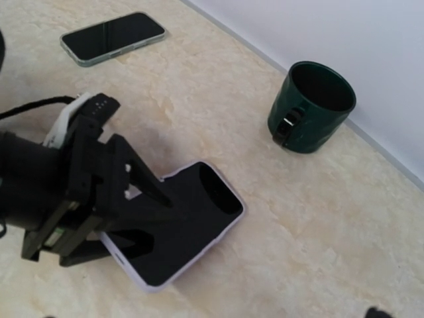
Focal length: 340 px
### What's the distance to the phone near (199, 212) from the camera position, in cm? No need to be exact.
It's about 33 cm away.

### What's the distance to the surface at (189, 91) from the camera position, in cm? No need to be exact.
It's about 44 cm away.

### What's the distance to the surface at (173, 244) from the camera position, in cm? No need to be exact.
It's about 30 cm away.

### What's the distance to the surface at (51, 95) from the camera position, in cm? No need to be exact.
It's about 39 cm away.

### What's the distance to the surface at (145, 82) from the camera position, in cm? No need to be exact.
It's about 44 cm away.

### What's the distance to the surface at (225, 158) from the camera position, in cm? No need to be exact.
It's about 39 cm away.

